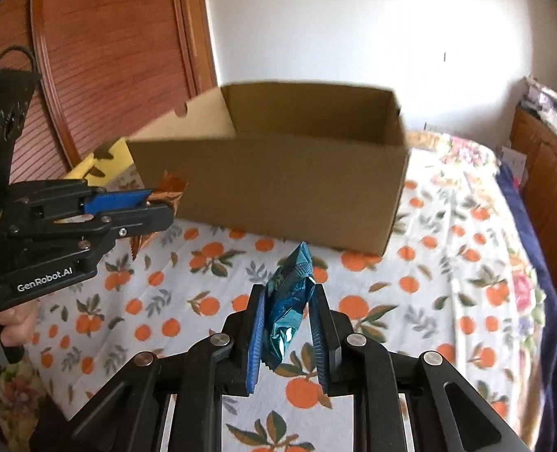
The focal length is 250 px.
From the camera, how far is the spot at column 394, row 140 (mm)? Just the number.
241
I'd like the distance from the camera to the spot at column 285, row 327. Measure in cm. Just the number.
10.2
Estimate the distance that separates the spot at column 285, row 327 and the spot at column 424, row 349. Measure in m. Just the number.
0.148
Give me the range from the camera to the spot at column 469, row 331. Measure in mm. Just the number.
168
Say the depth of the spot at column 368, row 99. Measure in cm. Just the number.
33.8
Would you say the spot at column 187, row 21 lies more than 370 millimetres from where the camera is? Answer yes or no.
Yes
